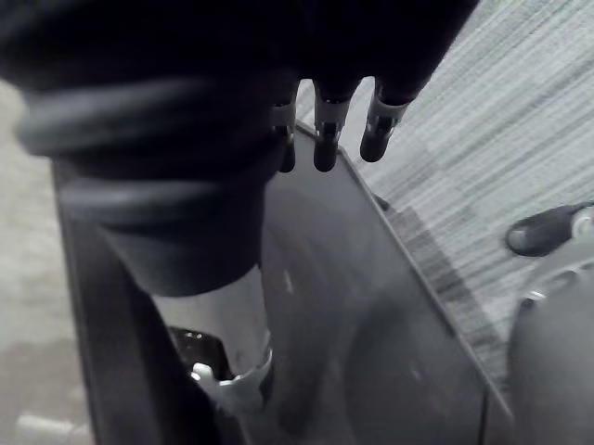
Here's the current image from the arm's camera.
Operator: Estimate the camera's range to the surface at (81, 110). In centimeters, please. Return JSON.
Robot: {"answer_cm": 4.3}
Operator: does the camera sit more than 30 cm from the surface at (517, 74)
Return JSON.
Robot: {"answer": true}
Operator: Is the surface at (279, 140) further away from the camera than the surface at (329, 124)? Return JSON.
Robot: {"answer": false}
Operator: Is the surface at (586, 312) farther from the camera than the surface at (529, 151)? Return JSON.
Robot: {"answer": false}
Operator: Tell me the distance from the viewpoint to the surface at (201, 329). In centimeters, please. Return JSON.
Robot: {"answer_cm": 7.2}
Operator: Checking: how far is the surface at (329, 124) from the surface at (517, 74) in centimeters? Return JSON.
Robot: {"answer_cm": 60.3}
